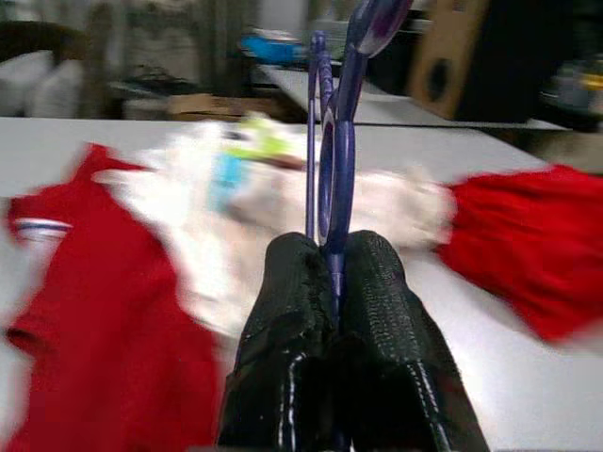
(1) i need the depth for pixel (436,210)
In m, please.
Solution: 0.426 m
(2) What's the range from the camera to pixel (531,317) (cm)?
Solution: 34.1 cm
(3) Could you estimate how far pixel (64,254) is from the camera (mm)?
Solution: 305 mm
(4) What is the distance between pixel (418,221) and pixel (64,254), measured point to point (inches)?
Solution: 13.0 in
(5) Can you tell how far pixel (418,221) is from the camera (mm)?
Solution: 413 mm
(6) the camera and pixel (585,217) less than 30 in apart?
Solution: yes
